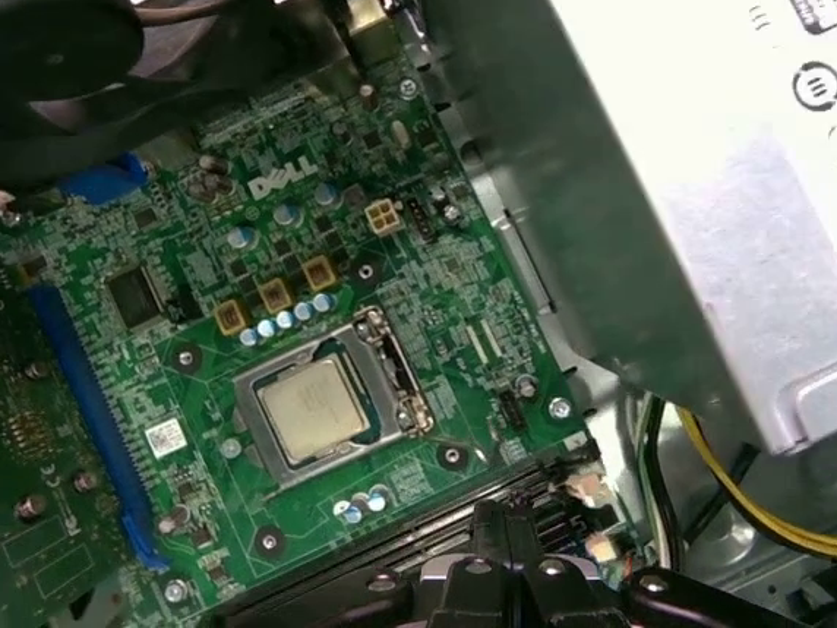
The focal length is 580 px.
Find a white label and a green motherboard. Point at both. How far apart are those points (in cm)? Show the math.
White label: at (167, 438), depth ≈ 21.6 cm
Green motherboard: at (313, 346), depth ≈ 21.2 cm
Offset in the image plane ≈ 6.7 cm
Depth offset = 21.6 - 21.2 = 0.4 cm
Distance = √(offset in the image plane² + depth offset²) = √(6.7² + 0.4²) = 6.7 cm
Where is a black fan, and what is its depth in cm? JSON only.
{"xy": [103, 72], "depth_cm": 13.3}
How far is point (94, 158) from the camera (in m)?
0.17
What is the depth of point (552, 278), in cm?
19.9
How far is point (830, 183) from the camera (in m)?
0.07
